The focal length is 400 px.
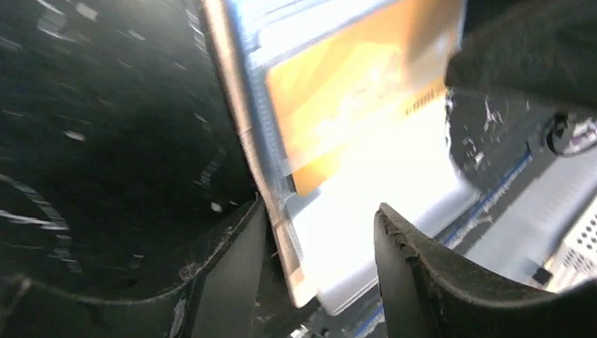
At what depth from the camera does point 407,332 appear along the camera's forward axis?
3.36 inches

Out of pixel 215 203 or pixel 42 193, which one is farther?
pixel 215 203

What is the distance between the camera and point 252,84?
4.60 inches

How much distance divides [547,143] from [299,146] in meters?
0.32

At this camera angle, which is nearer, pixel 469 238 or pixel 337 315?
pixel 337 315

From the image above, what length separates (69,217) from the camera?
0.11 m

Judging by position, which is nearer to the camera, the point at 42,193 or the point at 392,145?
the point at 42,193

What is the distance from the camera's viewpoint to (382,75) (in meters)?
0.15

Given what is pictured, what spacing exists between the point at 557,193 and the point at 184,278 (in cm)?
55.8

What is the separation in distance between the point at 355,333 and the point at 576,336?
0.27m

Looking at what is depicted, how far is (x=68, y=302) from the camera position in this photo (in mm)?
42

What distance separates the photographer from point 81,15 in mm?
87

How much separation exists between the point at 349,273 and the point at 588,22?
0.543ft

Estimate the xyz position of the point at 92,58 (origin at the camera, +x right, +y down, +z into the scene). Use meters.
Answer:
(-0.047, -0.025, 0.093)

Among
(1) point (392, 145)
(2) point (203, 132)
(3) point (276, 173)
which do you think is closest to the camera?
(2) point (203, 132)

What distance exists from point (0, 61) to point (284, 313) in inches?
6.43

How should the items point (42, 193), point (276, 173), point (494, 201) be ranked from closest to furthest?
point (42, 193), point (276, 173), point (494, 201)

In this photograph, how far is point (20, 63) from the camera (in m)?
0.09

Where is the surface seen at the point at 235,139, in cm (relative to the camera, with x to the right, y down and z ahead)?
(-2.0, -0.9, 13.0)

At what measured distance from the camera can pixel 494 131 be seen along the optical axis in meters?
0.27

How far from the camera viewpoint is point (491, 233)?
1.252 ft

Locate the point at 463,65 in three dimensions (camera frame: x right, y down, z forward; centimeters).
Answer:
(5.5, -3.5, 13.0)

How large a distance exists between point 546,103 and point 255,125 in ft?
0.32
